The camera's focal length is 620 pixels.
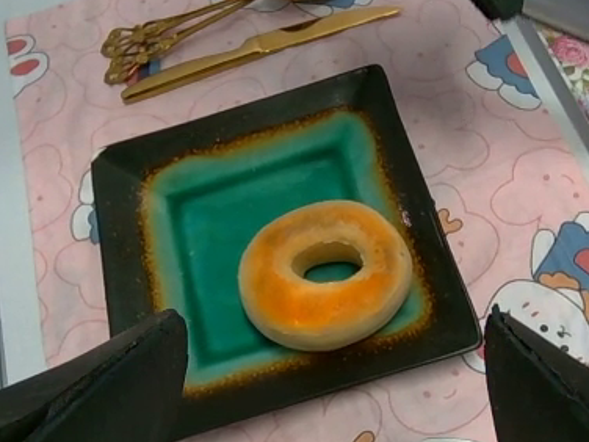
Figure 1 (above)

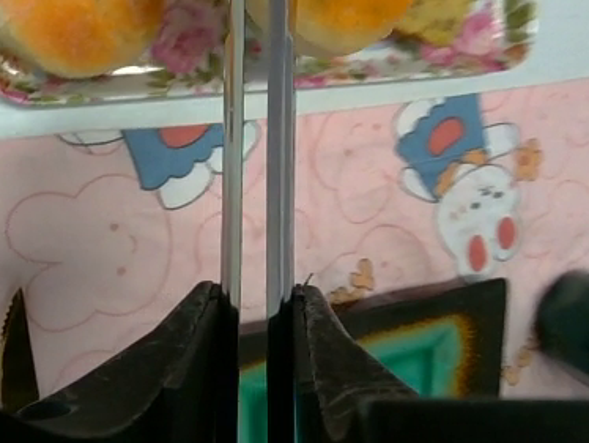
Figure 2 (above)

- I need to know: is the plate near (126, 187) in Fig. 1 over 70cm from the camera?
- No.
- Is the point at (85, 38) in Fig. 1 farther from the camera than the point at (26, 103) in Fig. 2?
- Yes.
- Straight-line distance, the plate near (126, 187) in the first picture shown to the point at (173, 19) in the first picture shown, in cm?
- 15cm.
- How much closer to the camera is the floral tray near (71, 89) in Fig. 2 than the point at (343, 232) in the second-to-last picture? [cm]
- 10cm.
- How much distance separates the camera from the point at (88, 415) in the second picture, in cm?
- 7cm.
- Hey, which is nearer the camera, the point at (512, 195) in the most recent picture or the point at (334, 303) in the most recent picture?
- The point at (334, 303) in the most recent picture.
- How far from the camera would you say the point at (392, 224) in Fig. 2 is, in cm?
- 35cm.
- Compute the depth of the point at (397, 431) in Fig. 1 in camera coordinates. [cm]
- 33cm.
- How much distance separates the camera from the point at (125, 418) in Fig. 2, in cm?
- 7cm.
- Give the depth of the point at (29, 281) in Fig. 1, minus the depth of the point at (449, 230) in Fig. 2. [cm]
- 6cm.
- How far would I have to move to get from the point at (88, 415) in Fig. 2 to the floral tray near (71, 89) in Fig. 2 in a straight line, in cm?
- 20cm.
